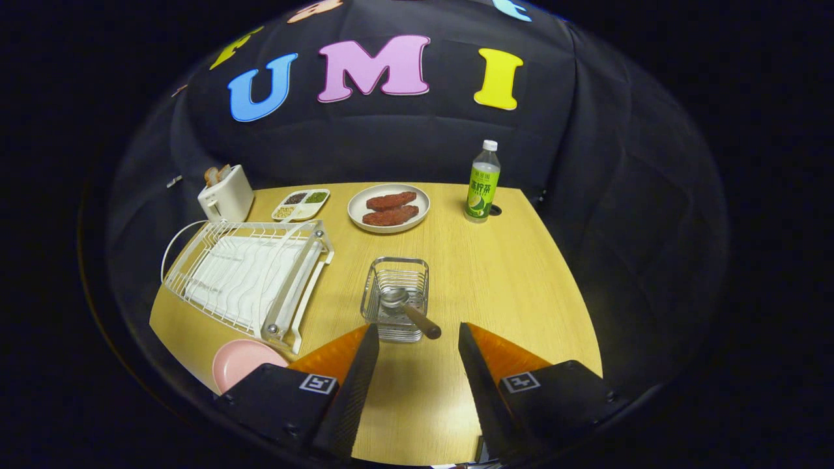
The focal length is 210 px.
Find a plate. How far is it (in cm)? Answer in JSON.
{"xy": [357, 210], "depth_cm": 50.8}
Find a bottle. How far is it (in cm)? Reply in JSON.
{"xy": [485, 165], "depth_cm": 39.1}
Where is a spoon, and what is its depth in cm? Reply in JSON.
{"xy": [395, 297], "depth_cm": 29.3}
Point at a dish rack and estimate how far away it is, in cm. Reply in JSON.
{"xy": [244, 272], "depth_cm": 34.3}
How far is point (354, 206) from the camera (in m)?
0.508
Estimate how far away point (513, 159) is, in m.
0.683
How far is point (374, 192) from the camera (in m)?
0.555
